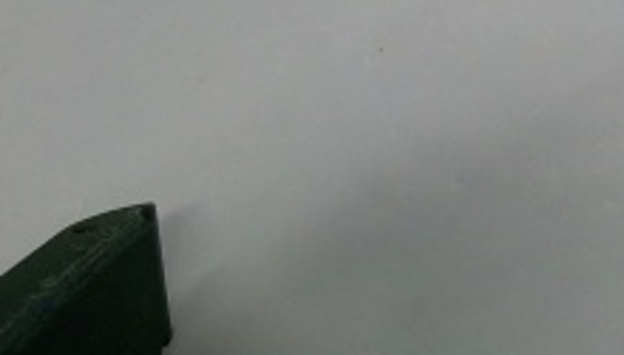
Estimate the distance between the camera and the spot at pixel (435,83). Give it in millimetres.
119 millimeters
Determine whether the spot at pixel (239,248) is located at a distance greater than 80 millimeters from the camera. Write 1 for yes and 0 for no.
1
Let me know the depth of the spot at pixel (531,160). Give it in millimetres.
109 millimeters
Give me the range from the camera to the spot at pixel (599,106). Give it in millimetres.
112 millimeters
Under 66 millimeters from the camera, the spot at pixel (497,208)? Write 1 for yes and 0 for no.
0
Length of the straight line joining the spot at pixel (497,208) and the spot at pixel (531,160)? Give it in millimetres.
12 millimeters
